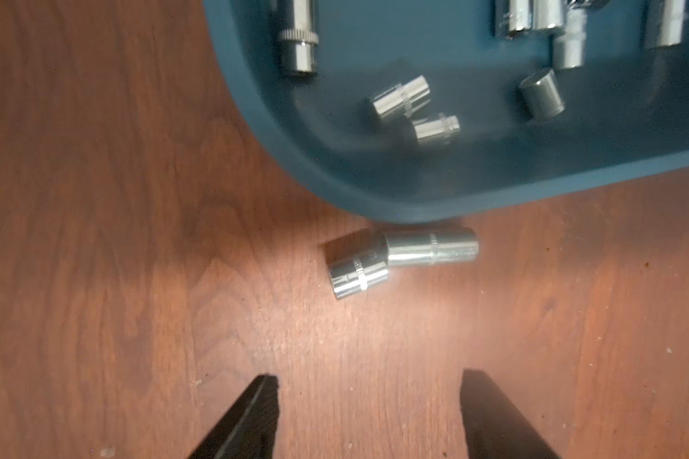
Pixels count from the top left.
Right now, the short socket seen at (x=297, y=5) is 12.4 cm from the gripper tips.
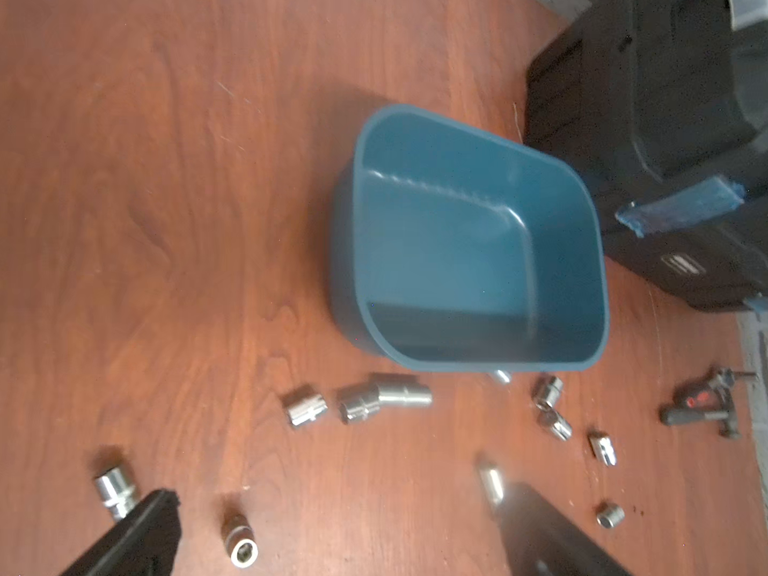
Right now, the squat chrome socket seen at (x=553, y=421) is 32.2 cm from the gripper tips.
